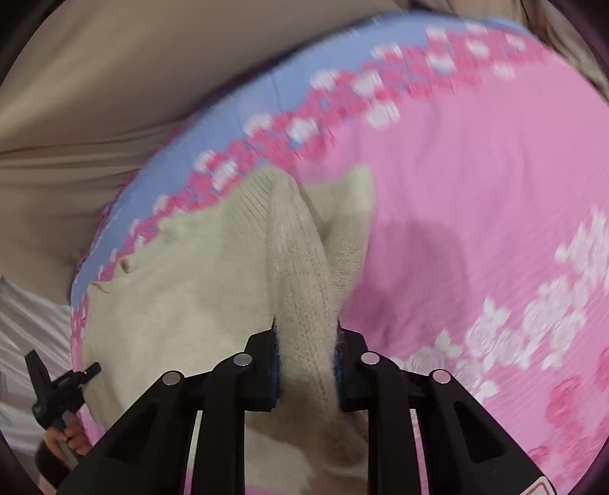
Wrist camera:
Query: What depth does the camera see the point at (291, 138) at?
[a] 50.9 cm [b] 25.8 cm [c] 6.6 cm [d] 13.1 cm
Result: b
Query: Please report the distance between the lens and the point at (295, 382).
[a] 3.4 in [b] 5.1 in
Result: a
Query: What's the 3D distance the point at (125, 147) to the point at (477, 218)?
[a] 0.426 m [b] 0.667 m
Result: b
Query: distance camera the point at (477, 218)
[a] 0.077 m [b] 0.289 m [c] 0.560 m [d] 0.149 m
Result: d
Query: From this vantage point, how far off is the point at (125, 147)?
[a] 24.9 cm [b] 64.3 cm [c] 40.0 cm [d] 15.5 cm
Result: c
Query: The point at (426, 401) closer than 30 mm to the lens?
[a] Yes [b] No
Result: b
